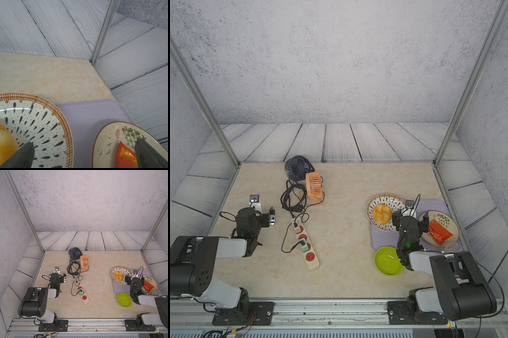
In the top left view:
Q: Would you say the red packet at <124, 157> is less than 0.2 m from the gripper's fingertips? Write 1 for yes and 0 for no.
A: 1
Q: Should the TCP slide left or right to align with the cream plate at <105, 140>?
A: right
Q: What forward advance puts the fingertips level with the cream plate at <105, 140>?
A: 6.9 cm
